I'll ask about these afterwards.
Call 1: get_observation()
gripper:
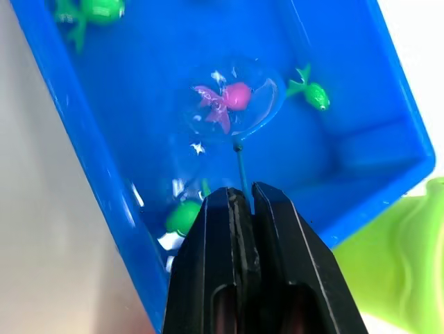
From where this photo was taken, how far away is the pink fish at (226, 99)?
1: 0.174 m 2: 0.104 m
1
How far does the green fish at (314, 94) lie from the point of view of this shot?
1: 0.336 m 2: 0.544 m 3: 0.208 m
3
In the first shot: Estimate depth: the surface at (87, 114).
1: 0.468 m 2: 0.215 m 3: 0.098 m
3
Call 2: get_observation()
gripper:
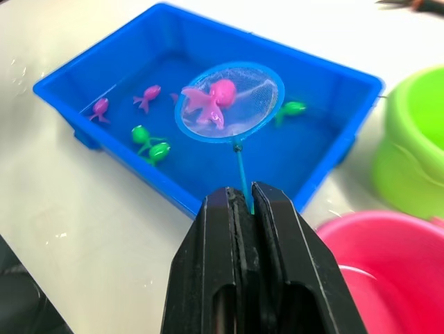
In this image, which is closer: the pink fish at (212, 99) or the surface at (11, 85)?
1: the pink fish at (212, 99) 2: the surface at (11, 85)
1
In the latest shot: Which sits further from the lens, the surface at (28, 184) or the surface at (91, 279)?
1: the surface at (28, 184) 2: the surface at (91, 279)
1
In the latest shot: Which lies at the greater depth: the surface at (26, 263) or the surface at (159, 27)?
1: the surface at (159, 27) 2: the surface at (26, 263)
1
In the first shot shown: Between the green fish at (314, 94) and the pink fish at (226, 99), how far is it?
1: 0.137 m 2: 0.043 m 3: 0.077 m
3
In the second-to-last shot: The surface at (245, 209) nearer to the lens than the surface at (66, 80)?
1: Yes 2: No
1
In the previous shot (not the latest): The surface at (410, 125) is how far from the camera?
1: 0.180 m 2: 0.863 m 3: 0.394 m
1
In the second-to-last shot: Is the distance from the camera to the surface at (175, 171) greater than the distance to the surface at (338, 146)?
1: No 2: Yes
1
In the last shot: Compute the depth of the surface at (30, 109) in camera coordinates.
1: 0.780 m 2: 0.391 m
2
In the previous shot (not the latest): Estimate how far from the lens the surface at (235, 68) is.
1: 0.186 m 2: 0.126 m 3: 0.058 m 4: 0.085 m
1
